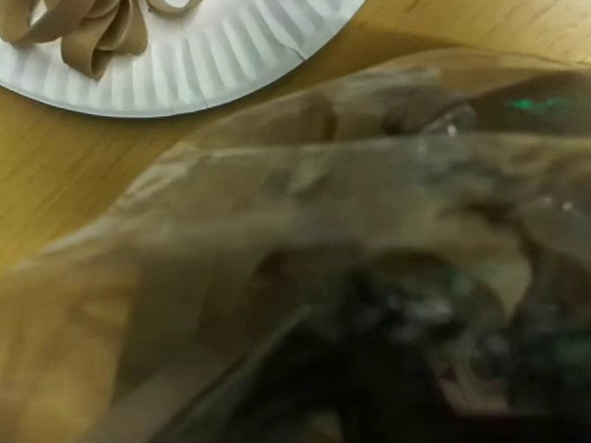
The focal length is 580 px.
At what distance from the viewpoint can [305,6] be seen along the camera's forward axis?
0.218 metres

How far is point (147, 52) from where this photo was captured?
0.235 m

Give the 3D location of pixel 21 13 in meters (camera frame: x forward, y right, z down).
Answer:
(0.226, -0.103, -0.079)

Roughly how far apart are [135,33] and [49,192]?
0.089 m

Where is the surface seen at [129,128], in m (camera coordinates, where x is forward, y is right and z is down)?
(0.255, -0.071, -0.040)

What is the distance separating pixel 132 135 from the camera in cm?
25.6

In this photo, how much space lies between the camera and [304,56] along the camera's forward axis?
22.3cm

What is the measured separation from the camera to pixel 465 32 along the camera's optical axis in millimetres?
225

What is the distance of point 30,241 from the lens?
282 mm

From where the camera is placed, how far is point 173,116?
25.1 cm

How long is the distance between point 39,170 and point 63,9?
0.083 m

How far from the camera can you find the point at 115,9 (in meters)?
0.222

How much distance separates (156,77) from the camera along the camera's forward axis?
0.236 meters

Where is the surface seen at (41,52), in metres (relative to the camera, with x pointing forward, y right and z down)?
(0.236, -0.100, -0.067)
